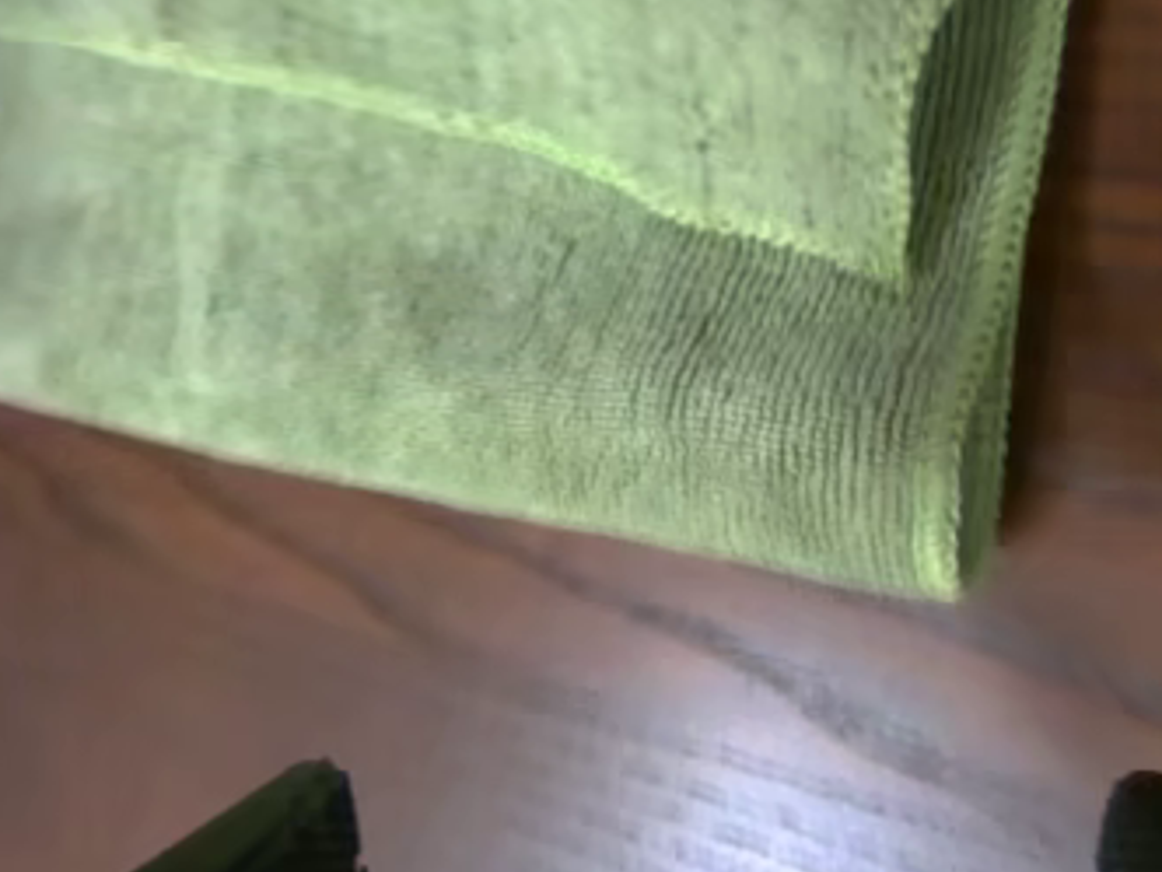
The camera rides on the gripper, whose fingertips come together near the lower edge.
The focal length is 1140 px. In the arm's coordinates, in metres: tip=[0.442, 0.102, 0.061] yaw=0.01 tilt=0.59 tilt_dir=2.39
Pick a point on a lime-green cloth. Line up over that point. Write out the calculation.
Lime-green cloth: at (439, 155)
Spot straight below the gripper: (940, 679)
Error right in the image ~ -0.079 m
Error up in the image ~ 0.077 m
Image right, in the arm's axes = (cos(yaw), sin(yaw)) = (cos(0.01), sin(0.01)) = (1.000, 0.010)
Image up, in the arm's axes = (-sin(yaw), cos(yaw)) = (-0.010, 1.000)
Move = error right * image right + error up * image up = -0.079 * (1.000, 0.010) + 0.077 * (-0.010, 1.000) = (-0.080, 0.076) m
New position = tip + move = (0.442, 0.102) + (-0.080, 0.076) = (0.362, 0.178) m
Length of the move = sqrt((-0.080)**2 + 0.076**2) = 0.110 m
Lined up before moving (within 0.02 m)? 0.110 >= 0.02, so no
